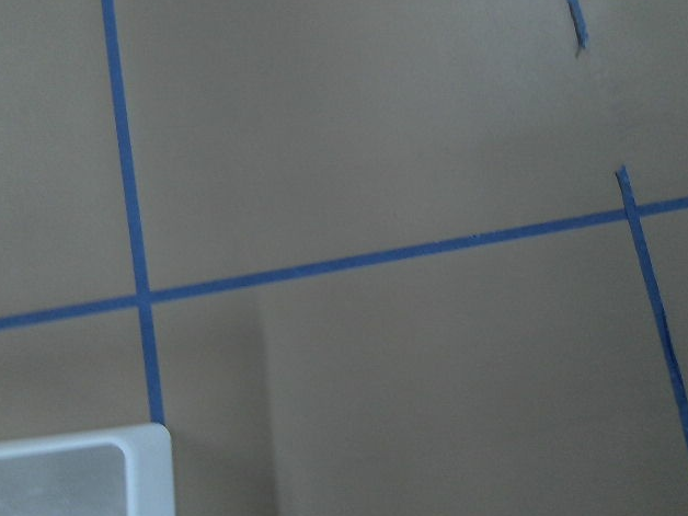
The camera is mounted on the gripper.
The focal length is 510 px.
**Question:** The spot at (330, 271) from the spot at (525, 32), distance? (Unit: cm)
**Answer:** ~27.3 cm

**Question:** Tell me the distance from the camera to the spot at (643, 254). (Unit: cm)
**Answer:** ~41.9 cm

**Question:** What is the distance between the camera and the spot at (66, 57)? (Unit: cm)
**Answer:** ~42.5 cm

